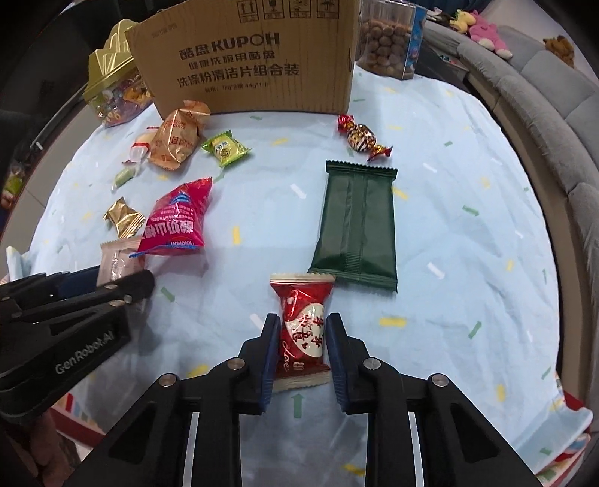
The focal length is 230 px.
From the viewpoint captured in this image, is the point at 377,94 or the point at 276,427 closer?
the point at 276,427

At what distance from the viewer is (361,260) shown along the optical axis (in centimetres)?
13.3

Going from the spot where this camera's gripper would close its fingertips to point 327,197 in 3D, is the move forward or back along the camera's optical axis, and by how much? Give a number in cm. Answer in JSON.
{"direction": "forward", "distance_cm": 2.4}

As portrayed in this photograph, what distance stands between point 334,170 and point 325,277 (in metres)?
0.08

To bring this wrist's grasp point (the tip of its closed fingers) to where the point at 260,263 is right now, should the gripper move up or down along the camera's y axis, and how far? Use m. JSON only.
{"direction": "up", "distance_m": 0.033}

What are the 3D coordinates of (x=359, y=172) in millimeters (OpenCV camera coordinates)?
(41, -62, 156)

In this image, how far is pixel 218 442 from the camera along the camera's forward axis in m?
0.04

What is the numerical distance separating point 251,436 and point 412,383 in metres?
0.09

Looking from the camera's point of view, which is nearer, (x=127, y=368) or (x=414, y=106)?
(x=127, y=368)

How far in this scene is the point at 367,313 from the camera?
0.417ft

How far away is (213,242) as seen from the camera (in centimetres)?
15.0

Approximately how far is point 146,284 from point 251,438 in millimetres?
116

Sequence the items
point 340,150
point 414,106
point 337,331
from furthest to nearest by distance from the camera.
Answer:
point 414,106
point 340,150
point 337,331

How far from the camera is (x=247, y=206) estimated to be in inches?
6.31

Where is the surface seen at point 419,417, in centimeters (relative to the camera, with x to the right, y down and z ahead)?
(4.2, 5.7, 6.0)

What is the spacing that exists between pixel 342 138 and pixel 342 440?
0.750ft

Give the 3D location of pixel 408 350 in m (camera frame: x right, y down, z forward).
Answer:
(0.061, 0.054, 0.117)

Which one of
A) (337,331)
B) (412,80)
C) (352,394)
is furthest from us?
(412,80)

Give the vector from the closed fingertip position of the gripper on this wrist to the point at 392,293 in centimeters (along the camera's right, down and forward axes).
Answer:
(5.3, -1.5, 0.2)

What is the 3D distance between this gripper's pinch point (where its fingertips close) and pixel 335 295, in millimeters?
23

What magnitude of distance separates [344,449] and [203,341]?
0.346 feet

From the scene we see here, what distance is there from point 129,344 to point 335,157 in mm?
216

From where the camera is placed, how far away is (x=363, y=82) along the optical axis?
0.24 m

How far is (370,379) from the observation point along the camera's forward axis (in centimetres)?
7.1

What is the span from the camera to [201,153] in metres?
0.19

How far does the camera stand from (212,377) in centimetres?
6.8

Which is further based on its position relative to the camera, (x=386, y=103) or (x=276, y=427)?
(x=386, y=103)
